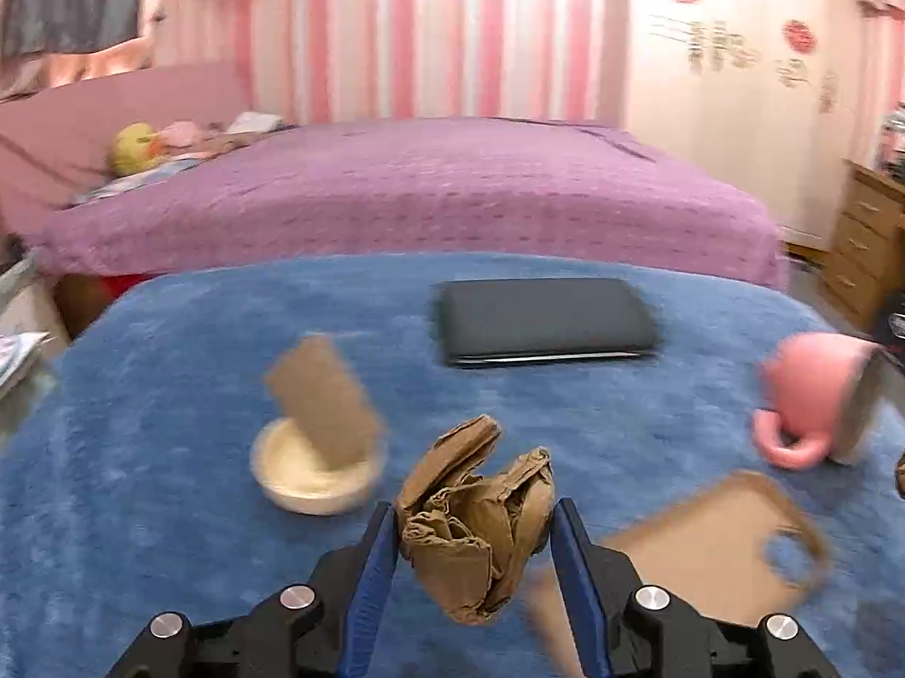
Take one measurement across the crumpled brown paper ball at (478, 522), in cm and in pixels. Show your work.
True span ~ 3.8 cm
Edge pixels: (406, 480), (533, 554)
Apparent span = sqrt((533 - 406)**2 + (554 - 480)**2) = 147 px
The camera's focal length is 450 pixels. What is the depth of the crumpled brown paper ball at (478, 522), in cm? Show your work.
Distance from the camera = focal length * true span / apparent span = 450 * 3.8 / 147 = 11.6 cm
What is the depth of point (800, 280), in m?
1.849
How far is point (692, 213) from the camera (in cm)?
81.9
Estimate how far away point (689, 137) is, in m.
1.825
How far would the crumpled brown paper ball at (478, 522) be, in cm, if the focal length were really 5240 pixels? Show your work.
Distance from the camera = focal length * true span / apparent span = 5240 * 3.8 / 147 = 135.5 cm
